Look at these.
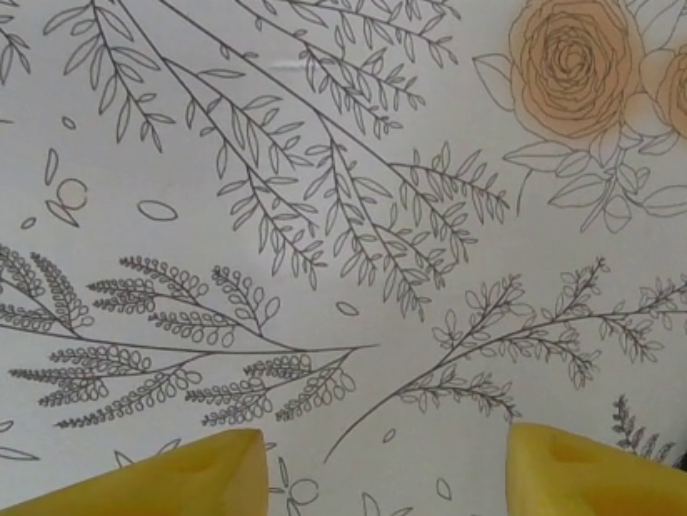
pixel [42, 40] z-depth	12.5 centimeters.
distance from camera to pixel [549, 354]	16.9 centimeters.
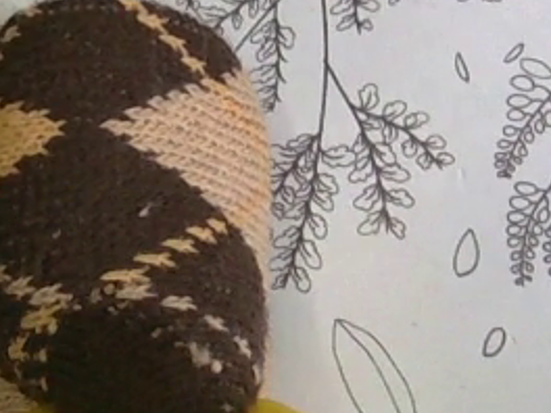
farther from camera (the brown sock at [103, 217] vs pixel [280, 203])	Pixel [280, 203].
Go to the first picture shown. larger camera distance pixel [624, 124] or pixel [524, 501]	Pixel [624, 124].
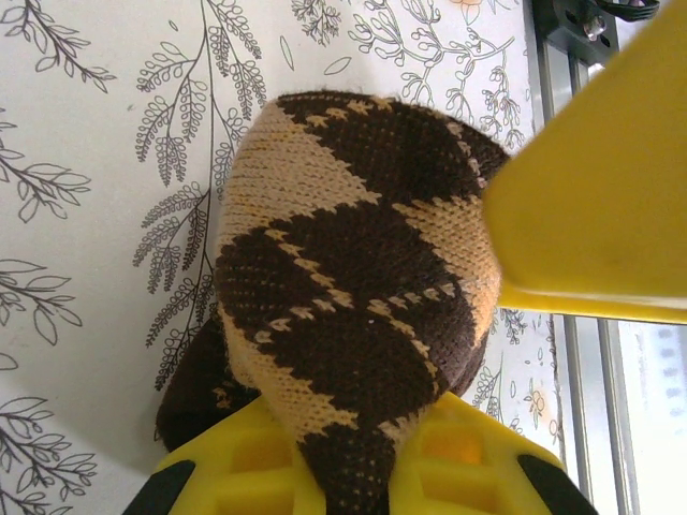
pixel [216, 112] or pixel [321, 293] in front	Pixel [321, 293].
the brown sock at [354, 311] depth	6.4 centimeters.
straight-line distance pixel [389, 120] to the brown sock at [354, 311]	3.3 centimeters.
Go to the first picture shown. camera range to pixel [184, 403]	14.4 centimeters.
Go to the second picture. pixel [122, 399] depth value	7.3 centimeters.
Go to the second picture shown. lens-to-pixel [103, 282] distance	7.7 centimeters.
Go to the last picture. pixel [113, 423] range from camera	9.0 centimeters.
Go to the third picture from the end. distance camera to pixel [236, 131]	13.8 centimeters.
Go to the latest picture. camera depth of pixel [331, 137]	7.0 centimeters.
